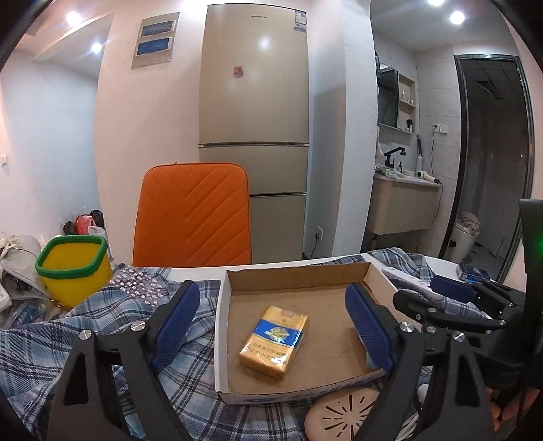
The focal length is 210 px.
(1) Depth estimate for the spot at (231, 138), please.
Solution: about 877 mm
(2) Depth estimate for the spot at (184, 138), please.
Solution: about 1271 mm
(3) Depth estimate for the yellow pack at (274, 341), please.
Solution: about 208 mm
